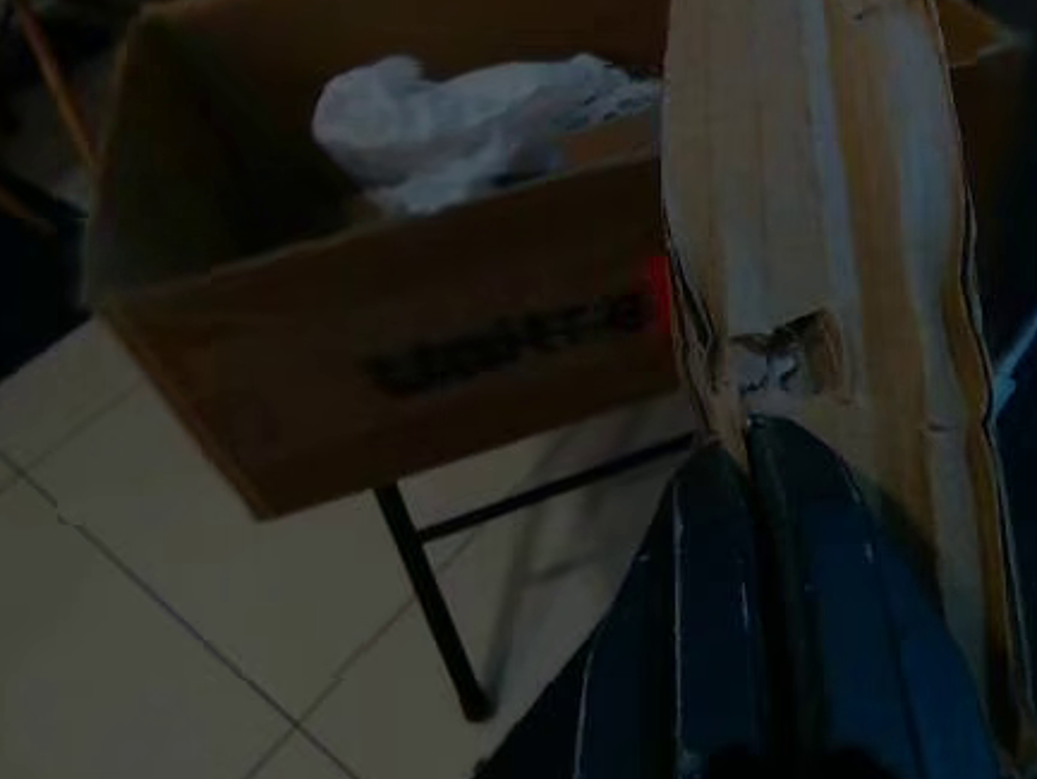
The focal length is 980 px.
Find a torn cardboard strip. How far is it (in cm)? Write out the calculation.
Pixel: (810, 159)
Edges: (682, 358), (976, 317)
Apparent size = sqrt((976 - 682)^2 + (358 - 317)^2) = 297 px
True size ≈ 3.7 cm
Depth = focal length * true size / apparent size = 980 * 3.7 / 297 = 12.2 cm
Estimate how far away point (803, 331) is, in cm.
11.8
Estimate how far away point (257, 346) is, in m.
0.437
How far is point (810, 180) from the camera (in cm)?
12.3
